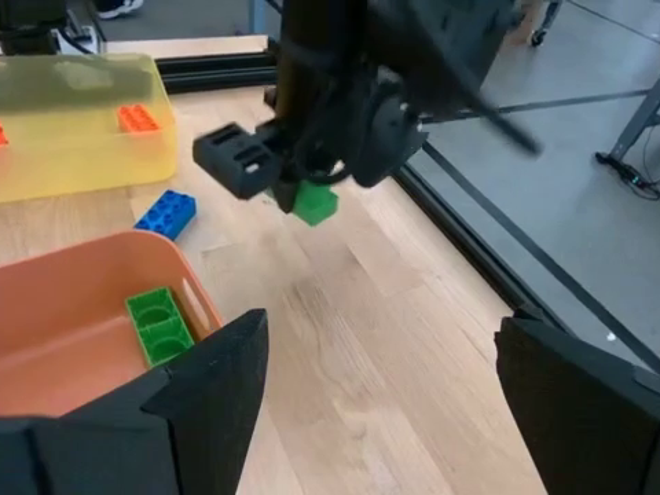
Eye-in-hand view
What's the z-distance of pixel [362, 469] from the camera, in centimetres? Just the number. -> 30.4
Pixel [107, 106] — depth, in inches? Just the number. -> 21.8
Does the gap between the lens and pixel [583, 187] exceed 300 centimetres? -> No
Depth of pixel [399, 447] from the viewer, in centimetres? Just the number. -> 31.8
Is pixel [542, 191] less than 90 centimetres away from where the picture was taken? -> No
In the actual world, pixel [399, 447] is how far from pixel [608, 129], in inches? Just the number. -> 119.0
